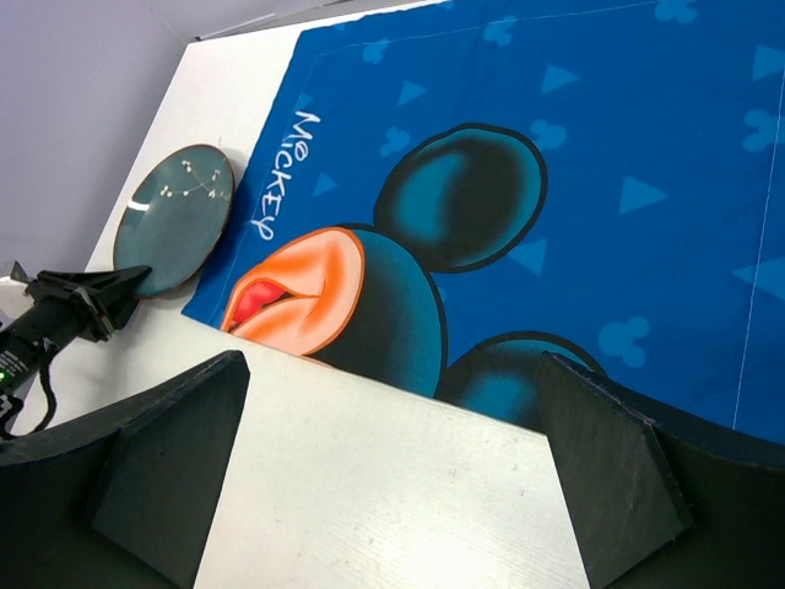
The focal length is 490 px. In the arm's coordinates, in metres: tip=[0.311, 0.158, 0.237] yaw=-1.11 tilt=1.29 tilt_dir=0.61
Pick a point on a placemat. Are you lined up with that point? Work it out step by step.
Placemat: at (551, 185)
Going straight down, the gripper lands at: (545, 435)
Offset right in the image ~ 0.029 m
Offset up in the image ~ 0.198 m
Image right, in the arm's axes = (cos(yaw), sin(yaw)) = (cos(-1.11), sin(-1.11)) = (0.445, -0.896)
Image up, in the arm's axes = (-sin(yaw), cos(yaw)) = (0.896, 0.445)
Move = offset right * image right + offset up * image up = 0.029 * (0.445, -0.896) + 0.198 * (0.896, 0.445) = (0.190, 0.062) m
New position = tip + move = (0.311, 0.158) + (0.190, 0.062) = (0.501, 0.220) m
Distance to move = sqrt(0.190**2 + 0.062**2) = 0.200 m
Lined up (within 0.02 m)? 0.200 >= 0.02, so no
